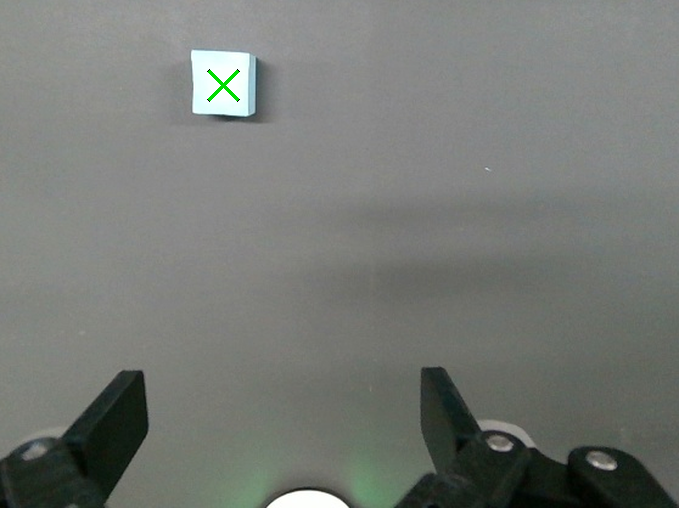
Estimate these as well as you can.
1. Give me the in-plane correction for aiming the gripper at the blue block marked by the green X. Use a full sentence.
To face the blue block marked by the green X head-on, the hand should translate 8.3 cm left and 17.2 cm up.
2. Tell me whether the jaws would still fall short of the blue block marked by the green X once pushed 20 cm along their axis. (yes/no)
Yes.
